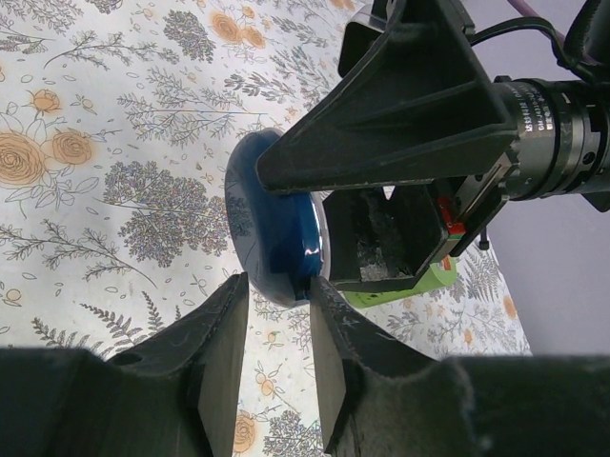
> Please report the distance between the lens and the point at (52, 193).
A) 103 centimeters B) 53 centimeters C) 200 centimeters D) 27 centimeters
D
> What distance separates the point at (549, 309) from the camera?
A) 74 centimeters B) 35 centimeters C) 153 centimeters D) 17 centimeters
A
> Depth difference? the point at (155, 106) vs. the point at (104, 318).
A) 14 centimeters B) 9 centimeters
B
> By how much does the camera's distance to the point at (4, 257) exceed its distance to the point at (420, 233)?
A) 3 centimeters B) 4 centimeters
B
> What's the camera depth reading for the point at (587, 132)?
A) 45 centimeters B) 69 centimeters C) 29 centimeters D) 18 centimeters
D
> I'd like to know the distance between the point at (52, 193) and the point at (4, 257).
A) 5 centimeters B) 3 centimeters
A
